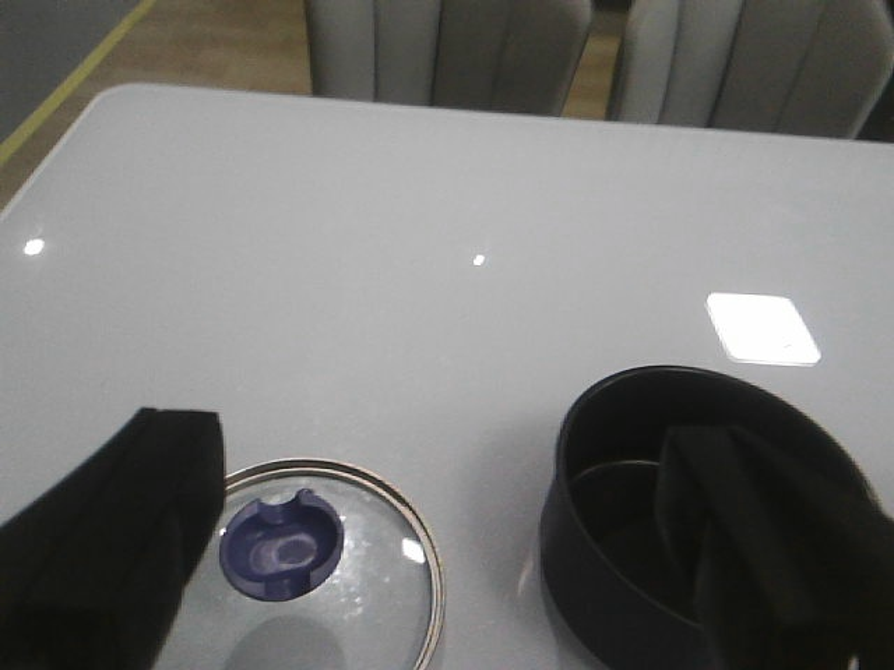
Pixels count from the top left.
Relative to the blue knob, is steering to the left a move toward or away from it?
Answer:
toward
If I poke the blue knob on its right side, will it slide toward the centre of the photo?
Answer:
no
